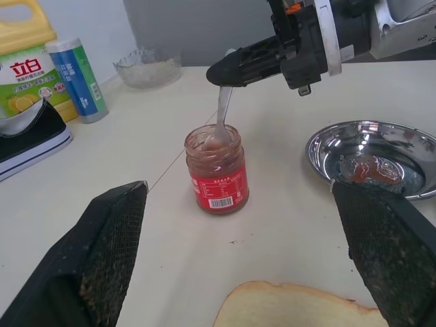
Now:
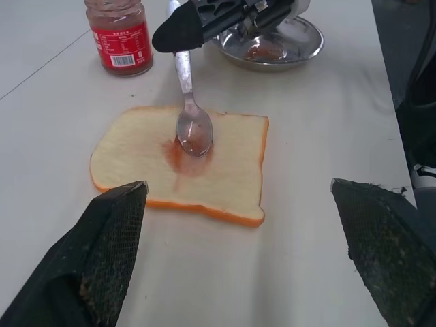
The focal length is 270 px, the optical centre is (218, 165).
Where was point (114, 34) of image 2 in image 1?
[215, 181]
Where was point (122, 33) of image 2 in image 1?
[223, 179]
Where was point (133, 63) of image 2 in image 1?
[231, 204]
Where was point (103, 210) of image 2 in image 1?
on the gripper
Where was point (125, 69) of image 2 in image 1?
[223, 210]
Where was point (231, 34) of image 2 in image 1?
[330, 153]
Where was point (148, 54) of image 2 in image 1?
[245, 190]
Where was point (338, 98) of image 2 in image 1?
out of view
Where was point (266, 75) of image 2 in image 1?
hidden
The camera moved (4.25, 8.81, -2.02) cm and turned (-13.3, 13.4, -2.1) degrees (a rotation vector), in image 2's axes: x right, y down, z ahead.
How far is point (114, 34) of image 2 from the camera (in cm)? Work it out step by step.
Match in image 1: (215, 181)
Lens distortion: small
With the camera's turn undone = (215, 181) rotated by (13.3, -13.4, 2.1) degrees = (150, 116)
Disparity in y = 116 − 34 = 82 px
Pixels from centre = 116 − 165 = -49 px
Depth = (focal length × move down − pixels from centre × move ahead) / disparity = (270 × 8.81 − (-49) × (-2.02)) / 82 = (2378.7 − 98.98) / 82 = 2279.72 / 82 = 27.8 cm
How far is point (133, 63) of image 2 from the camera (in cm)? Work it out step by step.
Match in image 1: (231, 204)
Lens distortion: small
With the camera's turn undone = (231, 204) rotated by (13.3, -13.4, 2.1) degrees = (167, 140)
Disparity in y = 140 − 63 = 77 px
Pixels from centre = 140 − 165 = -25 px
Depth = (focal length × move down − pixels from centre × move ahead) / disparity = (270 × 8.81 − (-25) × (-2.02)) / 77 = (2378.7 − 50.5) / 77 = 2328.2 / 77 = 30.2 cm
